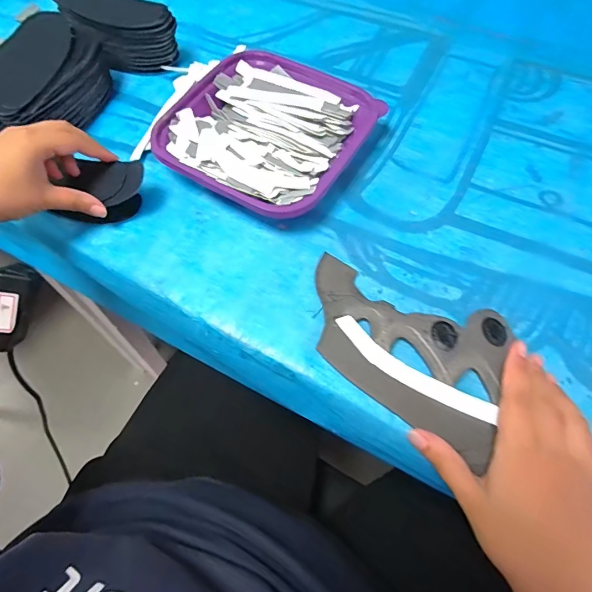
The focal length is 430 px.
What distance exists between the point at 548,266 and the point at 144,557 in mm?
399

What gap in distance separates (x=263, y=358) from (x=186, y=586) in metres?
0.16

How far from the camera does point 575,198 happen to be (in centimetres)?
44.4

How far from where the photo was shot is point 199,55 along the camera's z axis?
0.52 metres

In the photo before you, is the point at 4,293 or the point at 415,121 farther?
the point at 415,121

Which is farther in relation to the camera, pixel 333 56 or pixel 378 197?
pixel 333 56

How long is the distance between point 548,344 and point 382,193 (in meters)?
0.19

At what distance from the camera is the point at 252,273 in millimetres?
381

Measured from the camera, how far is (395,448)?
0.33 meters

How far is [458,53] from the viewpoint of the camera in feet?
1.78

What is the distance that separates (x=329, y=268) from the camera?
1.267 feet

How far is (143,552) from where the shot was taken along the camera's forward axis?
11.46 inches

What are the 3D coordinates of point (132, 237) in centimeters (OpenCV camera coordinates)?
(-15.7, -5.7, 39.5)

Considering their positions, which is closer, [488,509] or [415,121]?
[488,509]

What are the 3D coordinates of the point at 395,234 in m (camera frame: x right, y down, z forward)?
(0.091, -0.058, 0.409)

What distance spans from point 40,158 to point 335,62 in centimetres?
37.4

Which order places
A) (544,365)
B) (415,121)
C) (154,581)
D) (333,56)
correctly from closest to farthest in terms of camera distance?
1. (154,581)
2. (544,365)
3. (415,121)
4. (333,56)

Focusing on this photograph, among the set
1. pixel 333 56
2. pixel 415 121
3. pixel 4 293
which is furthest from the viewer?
pixel 333 56

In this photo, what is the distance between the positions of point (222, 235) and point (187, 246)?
0.116 ft

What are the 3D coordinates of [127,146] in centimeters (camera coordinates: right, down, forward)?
(-18.7, -16.5, 45.0)

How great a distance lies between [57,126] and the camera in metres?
0.35

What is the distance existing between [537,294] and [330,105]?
0.864 ft

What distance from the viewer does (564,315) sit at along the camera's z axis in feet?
1.25
